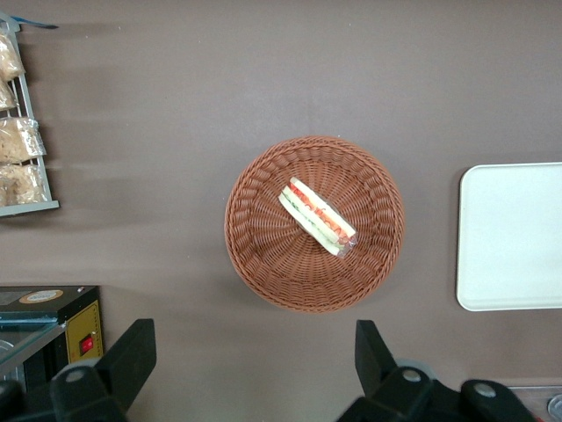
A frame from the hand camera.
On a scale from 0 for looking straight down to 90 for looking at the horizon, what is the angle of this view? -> 7 degrees.
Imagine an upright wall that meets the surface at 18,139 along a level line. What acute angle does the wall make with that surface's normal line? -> 7 degrees.
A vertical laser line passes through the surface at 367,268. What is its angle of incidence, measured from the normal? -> 53 degrees.
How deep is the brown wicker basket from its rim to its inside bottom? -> 46mm.
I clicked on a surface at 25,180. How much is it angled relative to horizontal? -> 12 degrees.
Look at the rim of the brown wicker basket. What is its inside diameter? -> 274mm.
